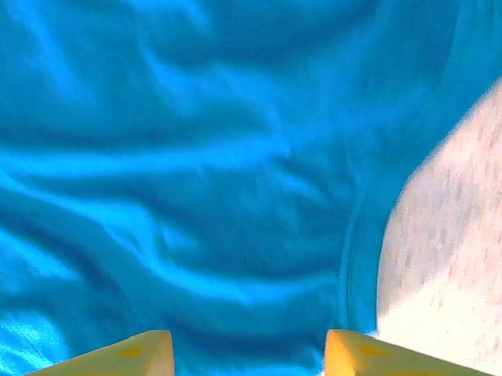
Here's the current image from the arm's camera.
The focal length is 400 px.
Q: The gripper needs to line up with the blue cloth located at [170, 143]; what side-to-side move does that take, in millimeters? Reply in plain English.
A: The left/right gap between the gripper fingers and the blue cloth located at [170, 143] measures 45 millimeters to the left.
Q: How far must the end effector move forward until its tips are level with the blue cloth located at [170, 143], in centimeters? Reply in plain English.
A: Measured along the approach axis, the fingertips are short of the blue cloth located at [170, 143] by 15.7 centimeters.
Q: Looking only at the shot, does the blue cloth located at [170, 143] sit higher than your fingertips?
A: Yes.
